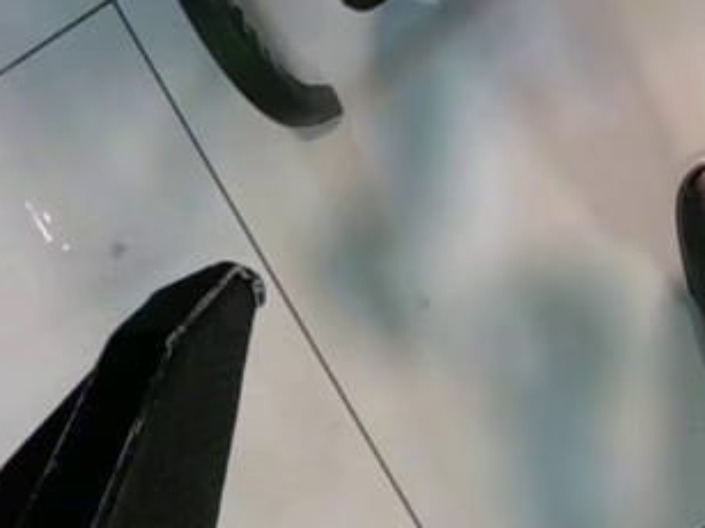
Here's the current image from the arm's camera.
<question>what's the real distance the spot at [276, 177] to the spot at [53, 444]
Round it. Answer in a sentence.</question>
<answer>It comes to 64 centimeters.</answer>
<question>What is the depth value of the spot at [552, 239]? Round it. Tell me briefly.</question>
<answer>Depth: 66 centimeters.</answer>
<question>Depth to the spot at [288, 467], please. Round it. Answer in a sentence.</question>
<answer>That's 77 centimeters.</answer>
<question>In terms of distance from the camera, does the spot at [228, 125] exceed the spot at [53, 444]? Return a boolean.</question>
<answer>True</answer>
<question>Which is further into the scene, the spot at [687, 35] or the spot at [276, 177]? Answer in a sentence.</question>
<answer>The spot at [276, 177] is more distant.</answer>
